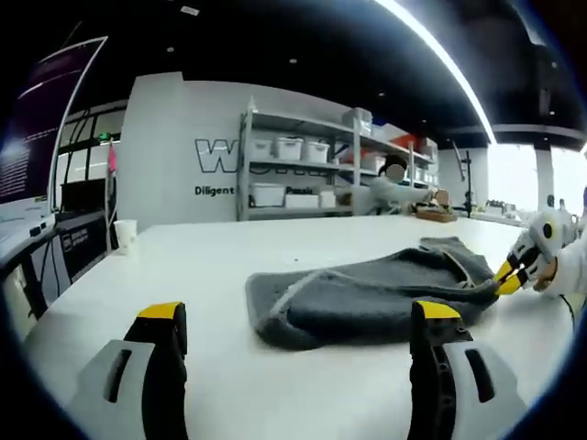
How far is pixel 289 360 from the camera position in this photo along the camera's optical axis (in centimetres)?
14.5

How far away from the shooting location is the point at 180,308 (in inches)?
3.60

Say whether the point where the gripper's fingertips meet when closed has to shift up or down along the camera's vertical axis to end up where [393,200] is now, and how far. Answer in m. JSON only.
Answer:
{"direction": "up", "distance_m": 0.218}

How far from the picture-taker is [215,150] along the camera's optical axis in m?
2.311

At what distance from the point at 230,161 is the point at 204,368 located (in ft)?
8.561

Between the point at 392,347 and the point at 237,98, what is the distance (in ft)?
9.907

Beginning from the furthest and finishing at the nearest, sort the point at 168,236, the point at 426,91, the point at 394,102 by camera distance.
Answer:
the point at 394,102
the point at 426,91
the point at 168,236

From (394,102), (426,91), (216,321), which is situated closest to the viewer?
(216,321)

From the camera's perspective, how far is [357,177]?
249.4 centimetres

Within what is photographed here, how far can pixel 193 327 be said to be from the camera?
0.570ft

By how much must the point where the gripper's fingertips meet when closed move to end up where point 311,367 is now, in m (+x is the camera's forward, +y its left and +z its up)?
(0.012, -0.015, -0.081)

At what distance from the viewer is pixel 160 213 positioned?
202.8cm

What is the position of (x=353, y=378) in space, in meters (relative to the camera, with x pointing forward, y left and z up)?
(0.119, -0.047, -0.134)

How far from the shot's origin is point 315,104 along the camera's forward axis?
9.424 ft

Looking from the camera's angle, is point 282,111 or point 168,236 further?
point 282,111

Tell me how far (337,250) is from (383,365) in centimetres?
37.8

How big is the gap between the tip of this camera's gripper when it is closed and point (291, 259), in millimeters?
306

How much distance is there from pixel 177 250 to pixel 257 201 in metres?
1.864

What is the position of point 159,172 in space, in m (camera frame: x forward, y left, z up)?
(1.949, 1.745, 0.591)

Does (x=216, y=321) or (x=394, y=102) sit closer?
(x=216, y=321)

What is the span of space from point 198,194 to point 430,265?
2.540m

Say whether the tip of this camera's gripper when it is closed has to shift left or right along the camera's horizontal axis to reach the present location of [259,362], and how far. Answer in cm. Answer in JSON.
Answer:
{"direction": "left", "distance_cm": 3.2}

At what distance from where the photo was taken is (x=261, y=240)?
59.7cm

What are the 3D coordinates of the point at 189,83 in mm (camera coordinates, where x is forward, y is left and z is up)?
(1911, 1516, 1903)

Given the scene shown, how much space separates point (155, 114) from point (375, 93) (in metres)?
3.410

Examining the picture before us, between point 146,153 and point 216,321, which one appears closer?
point 216,321

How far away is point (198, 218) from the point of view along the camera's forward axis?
7.629 feet
